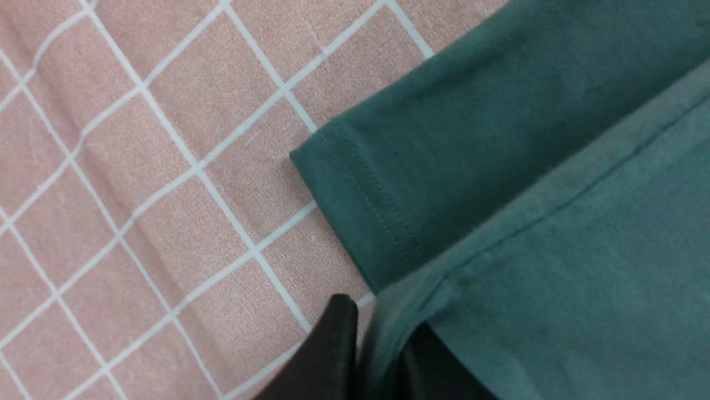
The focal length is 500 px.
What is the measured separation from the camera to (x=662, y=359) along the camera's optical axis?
149mm

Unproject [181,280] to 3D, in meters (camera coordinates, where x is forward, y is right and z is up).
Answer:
(0.200, -0.070, -0.029)

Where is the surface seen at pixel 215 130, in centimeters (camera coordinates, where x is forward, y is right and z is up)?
(19.0, -5.4, 2.9)

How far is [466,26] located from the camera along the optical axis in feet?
0.53

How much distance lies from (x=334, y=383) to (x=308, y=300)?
10.9cm

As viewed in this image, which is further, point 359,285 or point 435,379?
point 359,285

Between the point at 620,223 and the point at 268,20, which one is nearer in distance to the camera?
the point at 620,223

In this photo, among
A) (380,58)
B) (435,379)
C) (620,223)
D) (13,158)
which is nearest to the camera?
(435,379)

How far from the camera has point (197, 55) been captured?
18.9 centimetres

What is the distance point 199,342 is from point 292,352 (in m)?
0.04

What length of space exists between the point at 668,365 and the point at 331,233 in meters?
0.11

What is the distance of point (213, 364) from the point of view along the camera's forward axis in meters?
0.20

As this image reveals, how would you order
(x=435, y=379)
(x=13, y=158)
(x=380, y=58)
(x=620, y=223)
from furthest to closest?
(x=13, y=158) > (x=380, y=58) > (x=620, y=223) > (x=435, y=379)

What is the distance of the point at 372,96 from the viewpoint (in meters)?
0.17

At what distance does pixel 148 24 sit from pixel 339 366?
0.17m

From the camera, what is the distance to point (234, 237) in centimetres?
19.1

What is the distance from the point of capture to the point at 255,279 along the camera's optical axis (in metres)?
0.19

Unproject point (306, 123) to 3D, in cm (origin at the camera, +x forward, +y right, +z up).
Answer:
(18.0, -1.8, 3.0)

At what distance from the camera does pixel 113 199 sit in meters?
0.21

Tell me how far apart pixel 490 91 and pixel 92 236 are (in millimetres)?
169

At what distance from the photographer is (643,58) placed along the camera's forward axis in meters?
0.14

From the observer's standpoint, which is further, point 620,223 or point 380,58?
point 380,58
